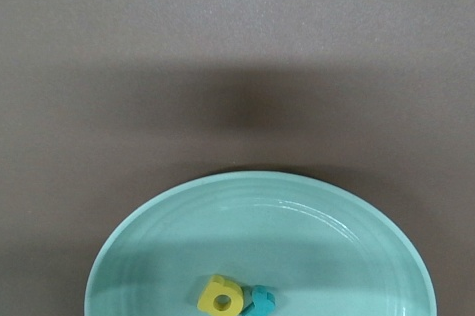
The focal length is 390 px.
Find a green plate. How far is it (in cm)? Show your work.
Location: (260, 225)
Endpoints: (84, 303), (435, 303)
Size in pixels = 435 − 84 = 351 px
True size ≈ 19.4 cm
Depth = focal length × true size / size in pixels = 390 × 19.4 / 351 = 21.6 cm
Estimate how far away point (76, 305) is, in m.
0.247
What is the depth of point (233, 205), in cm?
21.3
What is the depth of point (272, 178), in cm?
19.8
